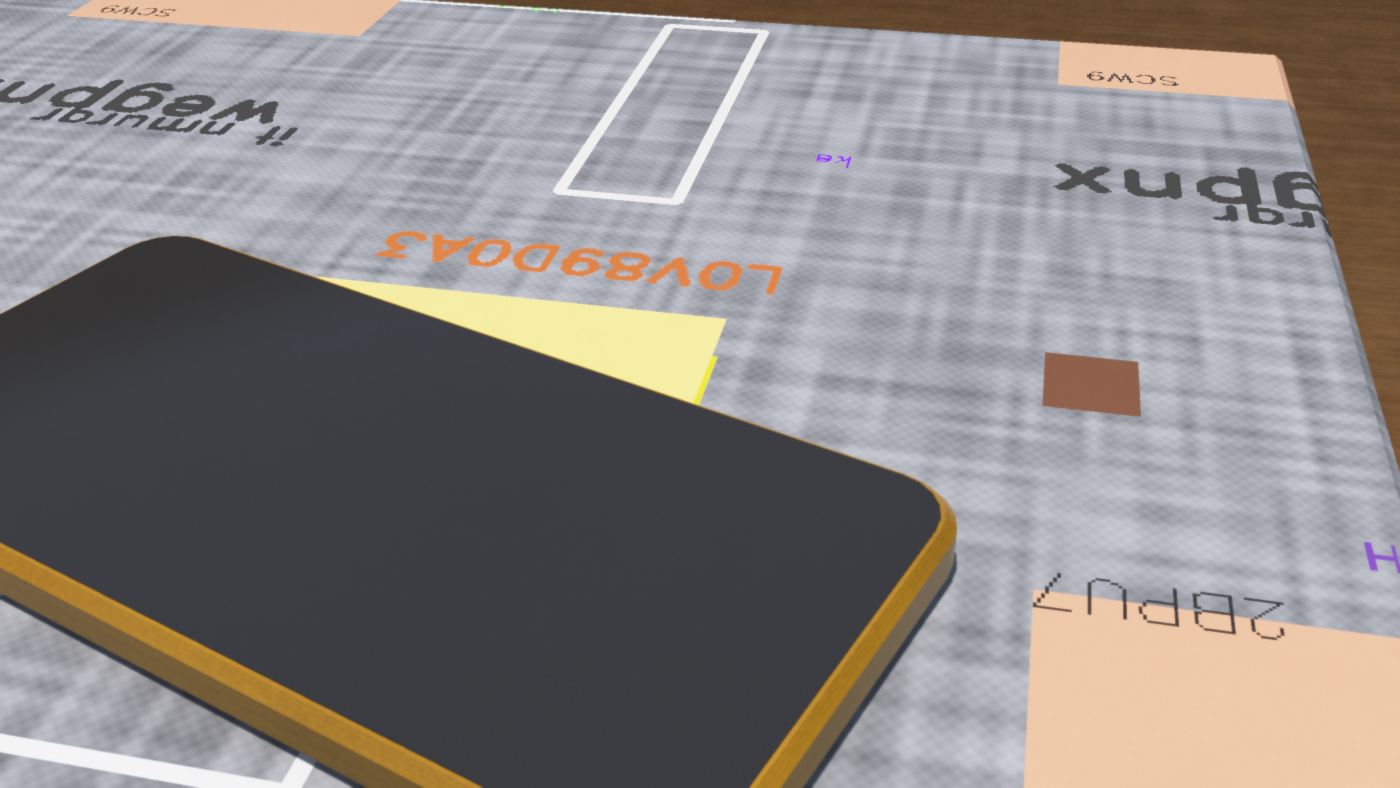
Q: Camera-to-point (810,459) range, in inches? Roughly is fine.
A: roughly 7 inches
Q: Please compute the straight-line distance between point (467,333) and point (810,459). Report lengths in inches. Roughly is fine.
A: roughly 2 inches
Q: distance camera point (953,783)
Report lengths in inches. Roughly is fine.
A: roughly 6 inches
